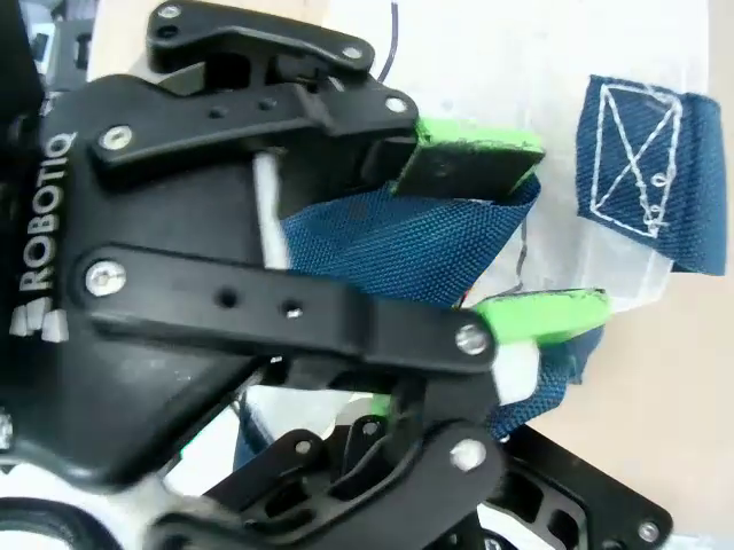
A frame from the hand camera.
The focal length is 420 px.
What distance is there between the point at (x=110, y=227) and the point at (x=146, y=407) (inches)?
1.2
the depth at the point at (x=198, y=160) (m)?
0.071
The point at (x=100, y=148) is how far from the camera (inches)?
2.4
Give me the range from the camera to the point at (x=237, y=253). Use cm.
6.9
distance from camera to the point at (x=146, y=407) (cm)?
5.6
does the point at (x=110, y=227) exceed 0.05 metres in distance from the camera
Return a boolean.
true
